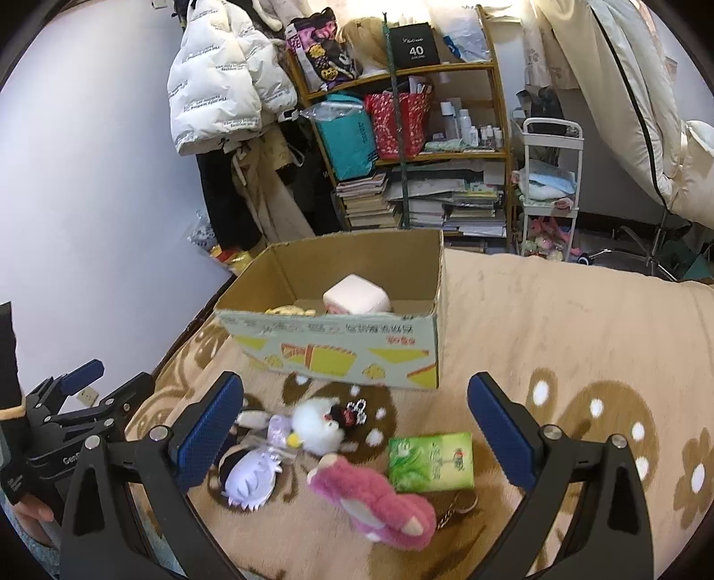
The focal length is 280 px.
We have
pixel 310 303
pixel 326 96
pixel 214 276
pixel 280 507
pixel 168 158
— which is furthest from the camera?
pixel 214 276

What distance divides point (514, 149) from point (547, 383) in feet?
2.89

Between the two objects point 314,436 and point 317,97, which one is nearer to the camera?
point 314,436

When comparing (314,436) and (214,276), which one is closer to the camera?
(314,436)

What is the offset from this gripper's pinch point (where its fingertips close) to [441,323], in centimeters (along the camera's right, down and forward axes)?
(7.7, -1.2, 11.4)

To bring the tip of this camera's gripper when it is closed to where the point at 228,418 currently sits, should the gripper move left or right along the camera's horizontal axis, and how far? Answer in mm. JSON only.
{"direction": "left", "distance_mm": 48}

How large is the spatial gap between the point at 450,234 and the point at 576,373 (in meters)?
0.89

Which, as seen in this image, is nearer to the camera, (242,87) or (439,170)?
(242,87)

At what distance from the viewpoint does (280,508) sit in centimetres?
21.7

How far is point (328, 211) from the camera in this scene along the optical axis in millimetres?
1202

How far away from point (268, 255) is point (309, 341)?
0.18 m

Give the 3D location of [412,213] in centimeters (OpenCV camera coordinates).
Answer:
(22.6, -33.0, 104.8)

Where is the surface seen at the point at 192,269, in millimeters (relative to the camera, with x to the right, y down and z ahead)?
(-766, -125, 1124)

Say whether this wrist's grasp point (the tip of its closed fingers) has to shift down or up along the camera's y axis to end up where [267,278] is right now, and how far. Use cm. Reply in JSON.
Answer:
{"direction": "up", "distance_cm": 6.3}

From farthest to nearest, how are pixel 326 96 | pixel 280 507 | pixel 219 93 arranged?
pixel 326 96 → pixel 219 93 → pixel 280 507

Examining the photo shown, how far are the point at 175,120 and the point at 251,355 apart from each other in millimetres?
753

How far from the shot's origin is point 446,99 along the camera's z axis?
781 mm

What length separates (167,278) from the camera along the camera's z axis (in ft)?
3.35

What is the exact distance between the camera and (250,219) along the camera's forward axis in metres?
1.05

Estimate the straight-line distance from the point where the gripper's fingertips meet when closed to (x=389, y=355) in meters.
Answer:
0.12

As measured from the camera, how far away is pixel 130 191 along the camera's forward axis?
2.588ft

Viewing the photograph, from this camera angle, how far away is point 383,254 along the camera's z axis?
342mm

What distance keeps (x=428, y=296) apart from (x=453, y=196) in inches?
29.39

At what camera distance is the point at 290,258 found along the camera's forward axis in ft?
1.28

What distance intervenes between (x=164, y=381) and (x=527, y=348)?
23.10 inches

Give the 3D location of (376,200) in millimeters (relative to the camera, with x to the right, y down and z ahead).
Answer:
(82, -375, 1031)

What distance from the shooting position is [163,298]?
101.8 centimetres
